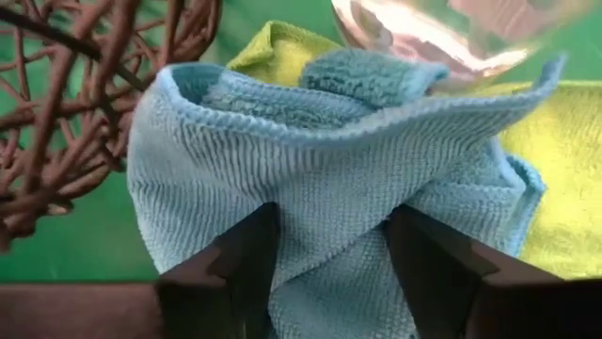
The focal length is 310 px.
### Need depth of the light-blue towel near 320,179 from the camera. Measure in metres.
0.093 metres

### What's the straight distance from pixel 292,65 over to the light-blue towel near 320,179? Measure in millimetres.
66 millimetres

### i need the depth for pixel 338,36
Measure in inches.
5.3 inches

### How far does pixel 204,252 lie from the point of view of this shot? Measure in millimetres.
70 millimetres

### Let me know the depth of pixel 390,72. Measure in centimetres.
9.0 centimetres

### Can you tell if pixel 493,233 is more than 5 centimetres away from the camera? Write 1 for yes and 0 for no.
1

